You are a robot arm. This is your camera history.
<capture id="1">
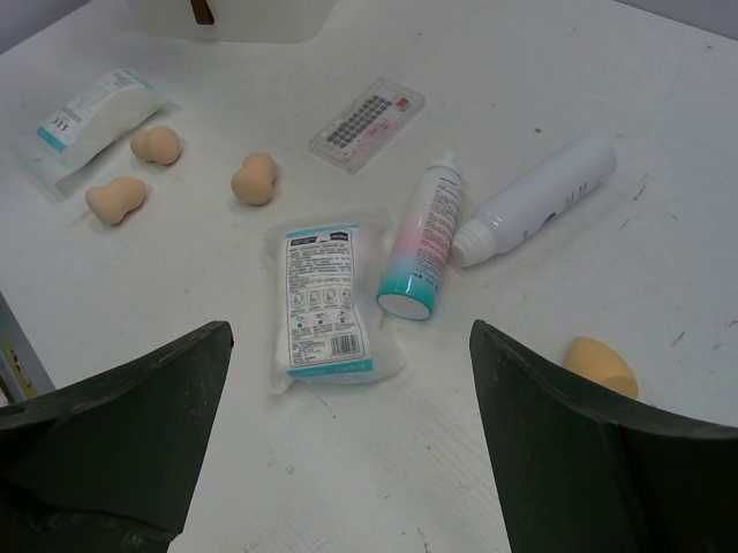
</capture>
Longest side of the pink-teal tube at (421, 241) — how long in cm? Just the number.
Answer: 14.3
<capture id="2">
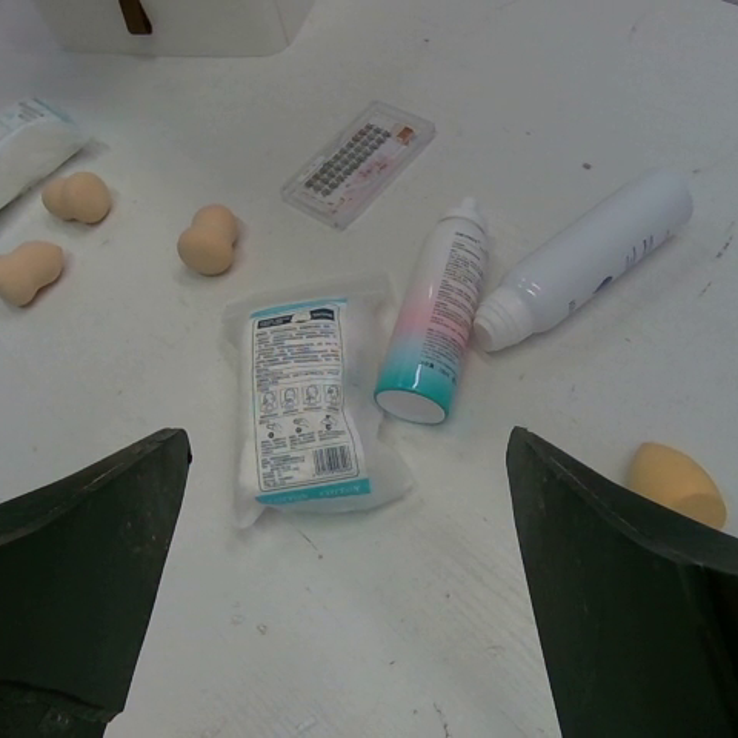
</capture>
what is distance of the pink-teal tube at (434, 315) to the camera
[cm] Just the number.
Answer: 34.6
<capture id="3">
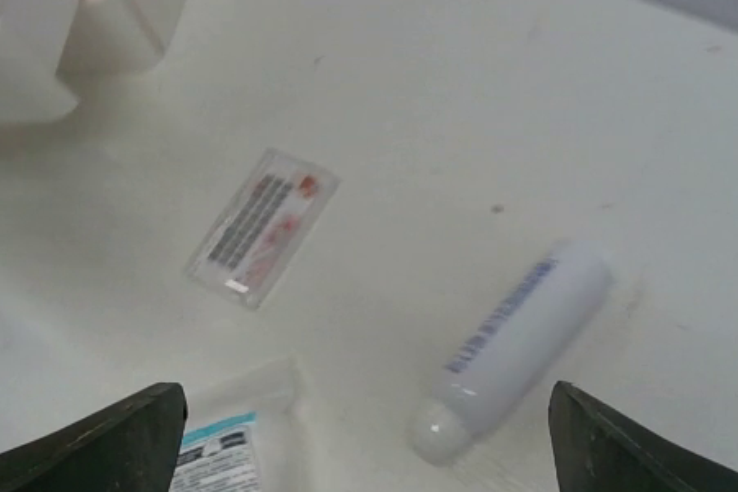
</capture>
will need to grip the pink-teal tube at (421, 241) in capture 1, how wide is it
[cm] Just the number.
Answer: 4.3
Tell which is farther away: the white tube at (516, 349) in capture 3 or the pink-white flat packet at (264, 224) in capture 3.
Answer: pink-white flat packet
